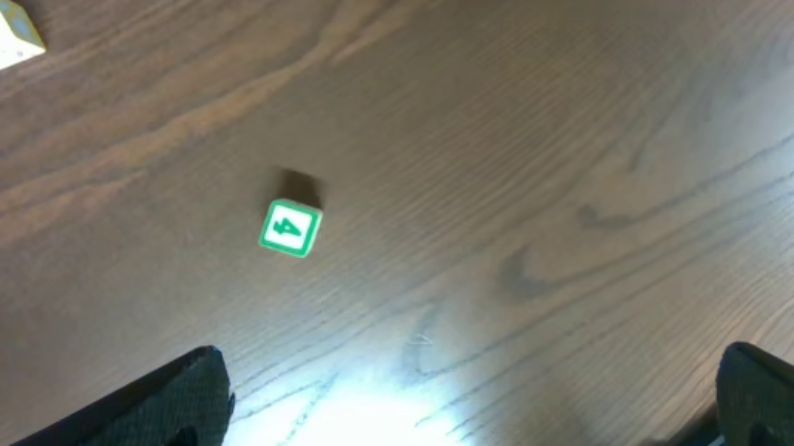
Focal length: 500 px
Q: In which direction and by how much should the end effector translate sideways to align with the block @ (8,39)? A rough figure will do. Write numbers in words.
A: left twenty-six centimetres
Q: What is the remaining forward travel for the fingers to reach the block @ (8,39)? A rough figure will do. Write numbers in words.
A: twenty-two centimetres
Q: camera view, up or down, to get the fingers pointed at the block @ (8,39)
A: up
